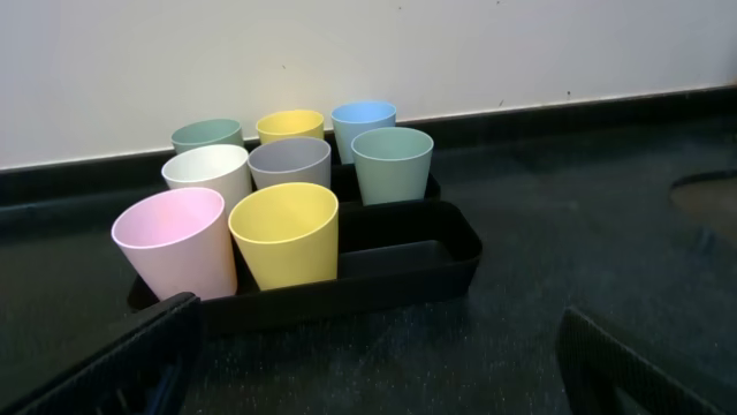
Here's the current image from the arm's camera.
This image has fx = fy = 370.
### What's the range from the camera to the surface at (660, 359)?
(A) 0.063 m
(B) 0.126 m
A

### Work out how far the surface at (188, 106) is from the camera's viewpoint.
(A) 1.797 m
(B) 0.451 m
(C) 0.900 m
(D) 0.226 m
B

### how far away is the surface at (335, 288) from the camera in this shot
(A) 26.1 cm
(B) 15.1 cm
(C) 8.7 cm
A

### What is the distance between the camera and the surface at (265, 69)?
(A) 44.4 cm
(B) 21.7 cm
A

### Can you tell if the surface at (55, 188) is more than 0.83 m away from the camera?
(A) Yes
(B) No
B

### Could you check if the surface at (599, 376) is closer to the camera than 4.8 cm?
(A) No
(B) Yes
A

